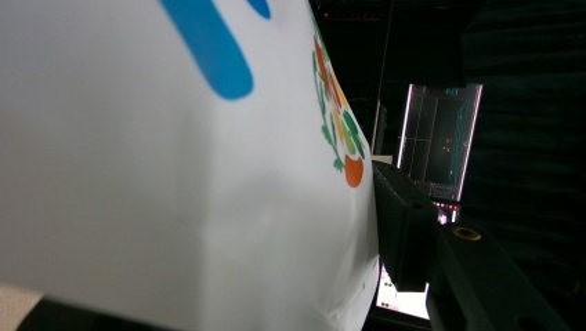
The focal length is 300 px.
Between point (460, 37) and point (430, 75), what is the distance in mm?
215

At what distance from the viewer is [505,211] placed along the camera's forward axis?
1.594 meters

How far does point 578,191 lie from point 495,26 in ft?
3.018

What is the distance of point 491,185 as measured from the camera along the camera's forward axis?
159.3 centimetres

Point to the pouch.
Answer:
[172,151]

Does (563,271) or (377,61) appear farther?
(563,271)

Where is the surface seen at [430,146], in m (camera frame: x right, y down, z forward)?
(0.710, -0.095, 1.545)

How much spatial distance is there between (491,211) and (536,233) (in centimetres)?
24.1

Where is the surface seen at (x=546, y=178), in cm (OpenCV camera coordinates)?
(129.5, 6.9, 152.0)

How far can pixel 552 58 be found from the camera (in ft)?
4.744

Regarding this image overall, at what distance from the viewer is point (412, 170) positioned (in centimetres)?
158.7

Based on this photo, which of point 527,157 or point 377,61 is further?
point 527,157

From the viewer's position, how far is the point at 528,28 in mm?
1455

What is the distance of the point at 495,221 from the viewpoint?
1612mm

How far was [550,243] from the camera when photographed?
1553 mm

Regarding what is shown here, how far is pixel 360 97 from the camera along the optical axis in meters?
1.507

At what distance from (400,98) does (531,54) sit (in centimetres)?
64.0
